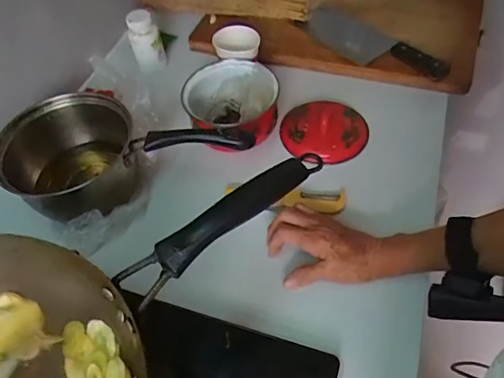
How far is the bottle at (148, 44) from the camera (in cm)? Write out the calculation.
Edge pixels: (136, 9), (154, 71)
Real size ≈ 11.0 cm
Apparent size = √((154 - 136)² + (71 - 9)²) = 65 px
Focal length ≈ 440 px
Depth = focal length · real size / apparent size = 440 · 11.0 / 65 = 74.5 cm
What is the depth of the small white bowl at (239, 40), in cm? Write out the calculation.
Edge pixels: (211, 42), (260, 42)
Real size ≈ 7.8 cm
Apparent size = 260 - 211 = 49 px
Depth = focal length · real size / apparent size = 440 · 7.8 / 49 = 70.0 cm
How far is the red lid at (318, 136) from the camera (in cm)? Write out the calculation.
Edge pixels: (279, 132), (369, 132)
Real size ≈ 13.2 cm
Apparent size = 369 - 279 = 90 px
Depth = focal length · real size / apparent size = 440 · 13.2 / 90 = 64.5 cm
